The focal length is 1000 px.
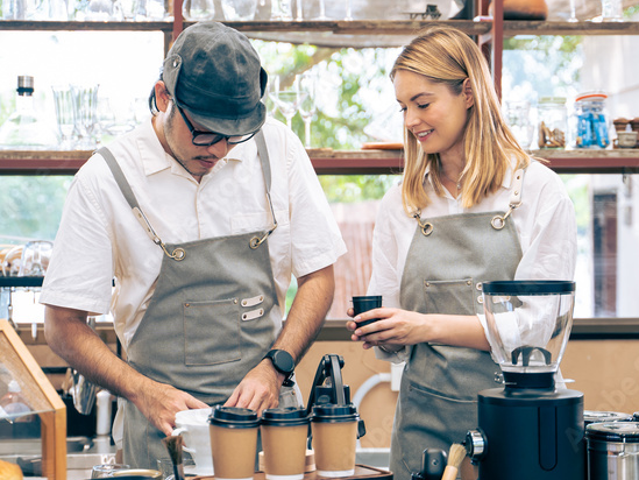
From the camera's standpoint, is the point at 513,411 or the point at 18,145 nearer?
the point at 513,411

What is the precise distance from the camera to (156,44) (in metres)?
3.43

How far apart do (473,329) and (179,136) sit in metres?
0.68

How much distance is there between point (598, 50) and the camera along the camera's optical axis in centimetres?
362

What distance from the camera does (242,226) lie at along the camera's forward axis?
2.06m

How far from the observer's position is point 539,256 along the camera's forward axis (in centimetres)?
199

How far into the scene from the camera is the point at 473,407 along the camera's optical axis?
2.06 metres

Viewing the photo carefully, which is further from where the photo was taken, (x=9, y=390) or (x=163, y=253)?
(x=163, y=253)

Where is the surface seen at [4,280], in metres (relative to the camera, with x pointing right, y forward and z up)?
(-0.89, 2.81, -0.11)

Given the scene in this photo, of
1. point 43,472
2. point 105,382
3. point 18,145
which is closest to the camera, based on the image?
point 43,472

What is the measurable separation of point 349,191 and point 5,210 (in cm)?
122

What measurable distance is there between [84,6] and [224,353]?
186 cm

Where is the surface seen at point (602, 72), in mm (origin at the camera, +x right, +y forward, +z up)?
(1028, 3627, 607)

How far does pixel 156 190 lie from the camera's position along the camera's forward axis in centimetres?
201

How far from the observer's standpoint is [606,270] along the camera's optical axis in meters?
3.67

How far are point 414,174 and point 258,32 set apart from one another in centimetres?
113

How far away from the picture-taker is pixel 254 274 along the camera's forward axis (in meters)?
2.07

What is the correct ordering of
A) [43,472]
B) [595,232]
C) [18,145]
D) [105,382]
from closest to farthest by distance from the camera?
1. [43,472]
2. [105,382]
3. [18,145]
4. [595,232]

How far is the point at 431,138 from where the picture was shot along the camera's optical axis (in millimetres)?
2094

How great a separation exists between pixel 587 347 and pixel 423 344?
1472 mm

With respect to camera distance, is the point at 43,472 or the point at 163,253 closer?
the point at 43,472

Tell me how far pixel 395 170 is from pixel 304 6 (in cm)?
62

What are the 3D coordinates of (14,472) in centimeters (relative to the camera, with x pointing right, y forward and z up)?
(-42, 136, -32)
